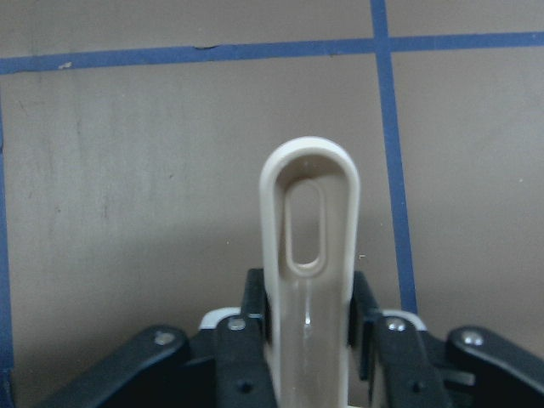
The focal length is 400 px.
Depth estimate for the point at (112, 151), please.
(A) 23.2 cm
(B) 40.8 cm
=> A
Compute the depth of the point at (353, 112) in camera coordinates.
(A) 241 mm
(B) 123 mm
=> A
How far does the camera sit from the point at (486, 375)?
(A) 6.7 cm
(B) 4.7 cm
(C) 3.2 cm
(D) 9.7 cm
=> D
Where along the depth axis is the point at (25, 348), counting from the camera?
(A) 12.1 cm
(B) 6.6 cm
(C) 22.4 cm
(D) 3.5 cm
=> C
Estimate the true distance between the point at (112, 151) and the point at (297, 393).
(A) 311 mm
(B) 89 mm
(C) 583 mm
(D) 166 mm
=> D
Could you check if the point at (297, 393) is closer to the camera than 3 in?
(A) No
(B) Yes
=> A
